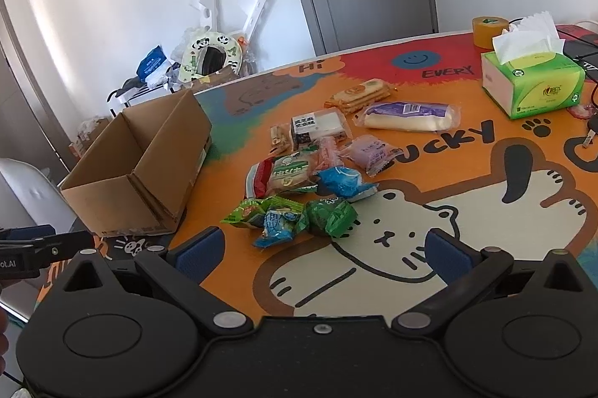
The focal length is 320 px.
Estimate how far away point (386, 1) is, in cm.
184.5
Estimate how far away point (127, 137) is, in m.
0.47
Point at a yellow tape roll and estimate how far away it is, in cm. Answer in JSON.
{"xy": [487, 28], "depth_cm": 51.8}
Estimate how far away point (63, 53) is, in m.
1.87
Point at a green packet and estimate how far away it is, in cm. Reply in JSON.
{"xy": [331, 218], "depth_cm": 27.1}
